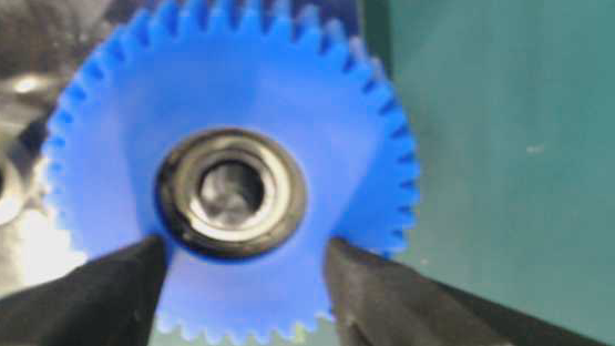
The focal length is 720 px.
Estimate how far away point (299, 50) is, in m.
0.145
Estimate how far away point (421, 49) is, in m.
0.217
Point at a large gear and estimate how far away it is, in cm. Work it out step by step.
Position in the image: (239, 152)
Opposite edges: (117, 31), (322, 260)
Span in the image = √((322 − 117)² + (260 − 31)²) = 307 px
Actual span ≈ 6.8 cm
Distance from the camera = focal length × actual span ÷ span in the image = 720 × 6.8 ÷ 307 = 15.9 cm
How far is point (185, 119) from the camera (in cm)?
15.2
